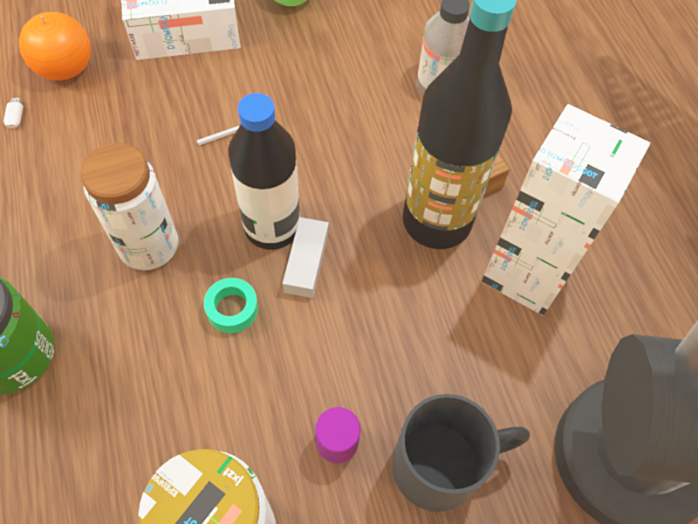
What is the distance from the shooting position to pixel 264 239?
73.3 cm

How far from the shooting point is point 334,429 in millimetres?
620

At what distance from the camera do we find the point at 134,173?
62.4 cm

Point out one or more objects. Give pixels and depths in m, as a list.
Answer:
- bottle [460, 133]: 0.588 m
- plug [13, 113]: 0.812 m

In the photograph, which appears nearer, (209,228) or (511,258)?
(511,258)

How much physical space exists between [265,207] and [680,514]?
1.474 ft

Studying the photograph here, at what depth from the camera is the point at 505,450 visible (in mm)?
633

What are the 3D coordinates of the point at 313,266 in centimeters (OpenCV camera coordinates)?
(-3.5, 0.5, 72.0)

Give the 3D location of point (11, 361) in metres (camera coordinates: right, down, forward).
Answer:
(-0.292, 0.086, 0.624)

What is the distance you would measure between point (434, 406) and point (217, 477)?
0.652 feet

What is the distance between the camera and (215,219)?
30.18 inches

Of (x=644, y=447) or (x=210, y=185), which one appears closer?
(x=644, y=447)

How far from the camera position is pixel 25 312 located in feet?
2.055

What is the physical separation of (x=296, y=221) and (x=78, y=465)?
12.00 inches

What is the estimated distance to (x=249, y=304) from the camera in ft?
2.302

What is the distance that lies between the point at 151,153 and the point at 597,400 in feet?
1.743

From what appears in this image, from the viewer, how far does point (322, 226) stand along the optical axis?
2.432 feet

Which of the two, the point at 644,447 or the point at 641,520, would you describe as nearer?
the point at 644,447
